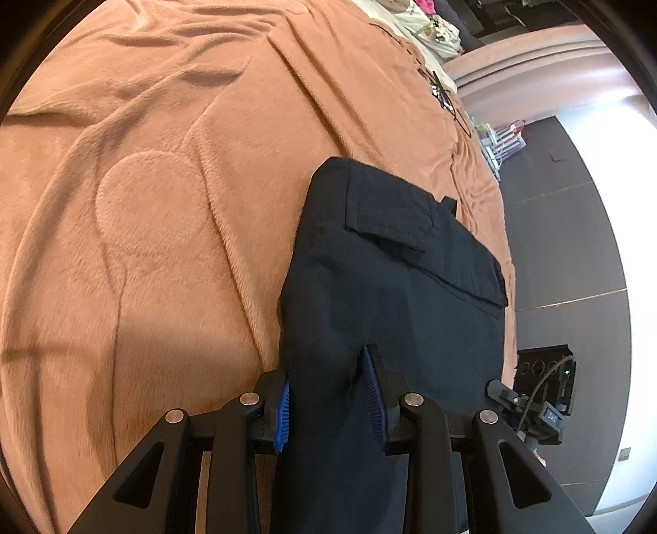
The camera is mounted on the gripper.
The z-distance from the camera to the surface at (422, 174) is 291 mm.
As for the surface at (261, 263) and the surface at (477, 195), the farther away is the surface at (477, 195).
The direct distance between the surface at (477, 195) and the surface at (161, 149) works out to 578 mm.
